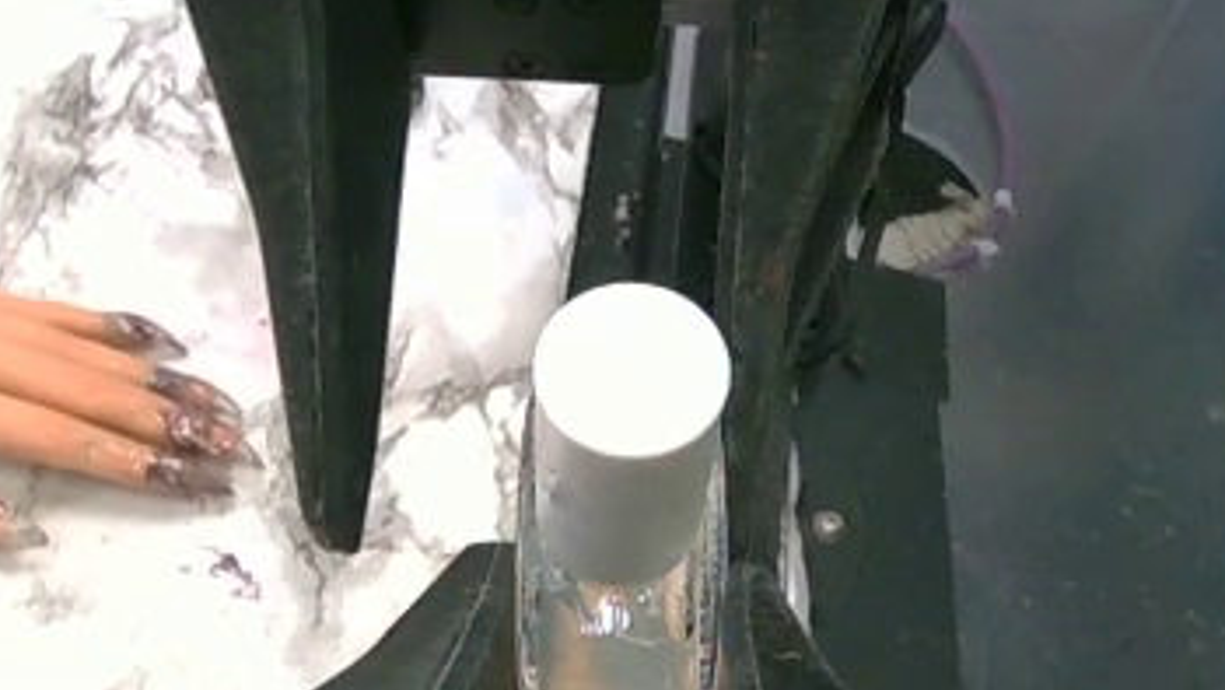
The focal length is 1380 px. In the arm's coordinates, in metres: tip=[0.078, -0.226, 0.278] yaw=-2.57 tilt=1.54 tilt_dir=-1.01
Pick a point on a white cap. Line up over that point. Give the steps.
White cap: pixel (635, 369)
Where the gripper would land: (612, 603)
Gap right in the image: about -0.007 m
Gap up in the image: about -0.007 m, after correcting for the viewing angle (in raw pixels, the point is above the landing spot)
Image right, in the arm's axes = (cos(yaw), sin(yaw)) = (cos(-2.57), sin(-2.57)) = (-0.841, -0.541)
Image up, in the arm's axes = (-sin(yaw), cos(yaw)) = (0.541, -0.841)
Move = gap right * image right + gap up * image up = -0.007 * (-0.841, -0.541) + (-0.007) * (0.541, -0.841) = (0.002, 0.010) m
Goal = tip + move = (0.078, -0.226) + (0.002, 0.010) = (0.080, -0.216) m
Distance to move = sqrt(0.002^2 + 0.010^2) = 0.010 m
Lined up already (within 0.02 m)? 0.010 < 0.02, so yes
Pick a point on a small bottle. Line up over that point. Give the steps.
Small bottle: pixel (617, 551)
Where the gripper would land: (612, 603)
Gap right in the image: about -0.004 m
Gap up in the image: about -0.010 m, after correcting for the viewing angle (in raw pixels, the point is above the landing spot)
Image right, in the arm's axes = (cos(yaw), sin(yaw)) = (cos(-2.57), sin(-2.57)) = (-0.841, -0.541)
Image up, in the arm's axes = (-sin(yaw), cos(yaw)) = (0.541, -0.841)
Move = gap right * image right + gap up * image up = -0.004 * (-0.841, -0.541) + (-0.010) * (0.541, -0.841) = (-0.002, 0.011) m
Goal = tip + move = (0.078, -0.226) + (-0.002, 0.011) = (0.076, -0.215) m
Distance to move = sqrt((-0.002)^2 + 0.011^2) = 0.011 m
Lined up already (within 0.02 m)? 0.011 < 0.02, so yes
